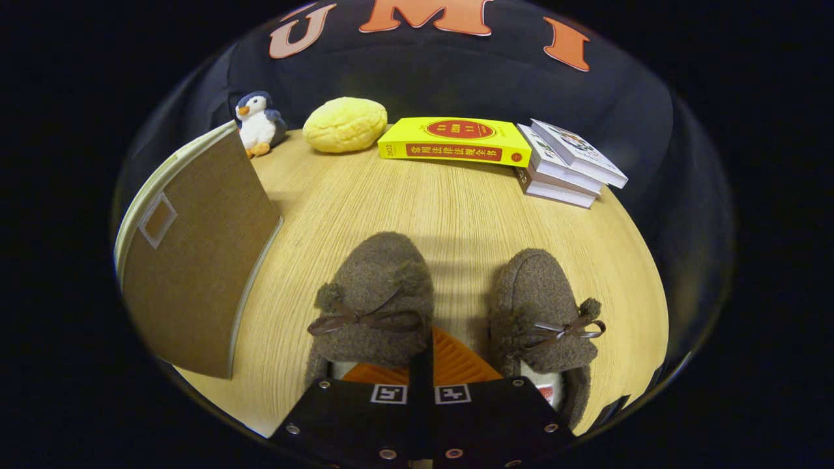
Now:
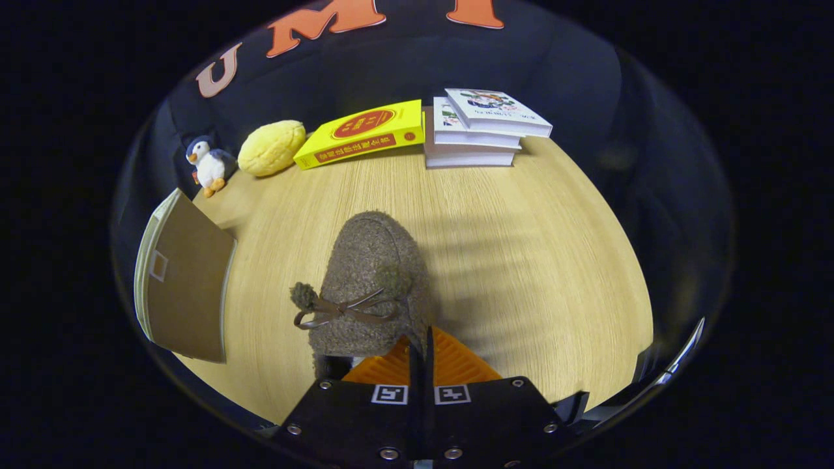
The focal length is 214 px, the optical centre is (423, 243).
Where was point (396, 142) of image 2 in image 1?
[501, 159]
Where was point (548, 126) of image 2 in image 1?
[625, 179]
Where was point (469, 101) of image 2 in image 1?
[563, 139]
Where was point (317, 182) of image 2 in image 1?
[405, 176]
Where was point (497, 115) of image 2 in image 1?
[591, 159]
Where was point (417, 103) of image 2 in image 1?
[511, 125]
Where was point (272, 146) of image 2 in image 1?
[356, 120]
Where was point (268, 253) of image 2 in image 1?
[337, 245]
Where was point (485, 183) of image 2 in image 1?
[573, 219]
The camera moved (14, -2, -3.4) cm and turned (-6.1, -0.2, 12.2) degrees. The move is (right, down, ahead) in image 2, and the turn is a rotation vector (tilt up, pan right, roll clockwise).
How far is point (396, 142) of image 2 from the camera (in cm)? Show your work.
In image 1: (501, 159)
Lens distortion: too large to triangulate
Estimated depth ≈ 33.4 cm
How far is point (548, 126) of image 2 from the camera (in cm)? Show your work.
In image 1: (625, 179)
Lens distortion: too large to triangulate
Estimated depth ≈ 27.3 cm
